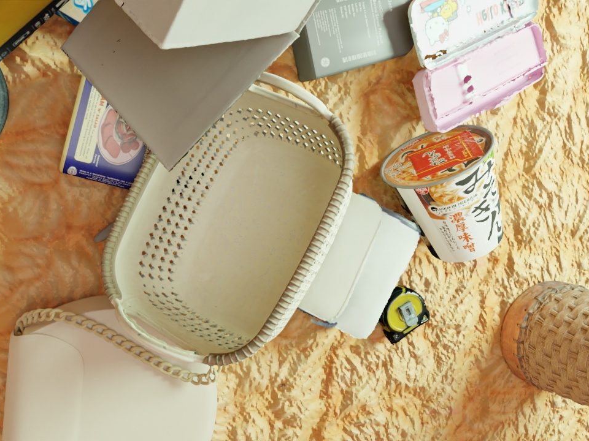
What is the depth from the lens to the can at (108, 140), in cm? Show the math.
Opposite edges: (86, 79), (63, 173)
True size parallel to the image plane ≈ 9.5 cm
Apparent size = sqrt((86 - 63)^2 + (173 - 79)^2) = 97 px
Focal length ≈ 560 px
Distance = focal length * true size / apparent size = 560 * 9.5 / 97 = 54.8 cm
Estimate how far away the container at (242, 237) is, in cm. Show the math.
Opposite edges: (296, 84), (160, 356)
True size parallel to the image plane ≈ 28.3 cm
Apparent size = sqrt((296 - 160)^2 + (356 - 84)^2) = 304 px
Distance = focal length * true size / apparent size = 560 * 28.3 / 304 = 52.1 cm
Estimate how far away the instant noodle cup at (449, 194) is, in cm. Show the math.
Opposite edges: (455, 127), (455, 262)
True size parallel to the image plane ≈ 15.6 cm
Apparent size = 262 - 127 = 135 px
Distance = focal length * true size / apparent size = 560 * 15.6 / 135 = 64.7 cm
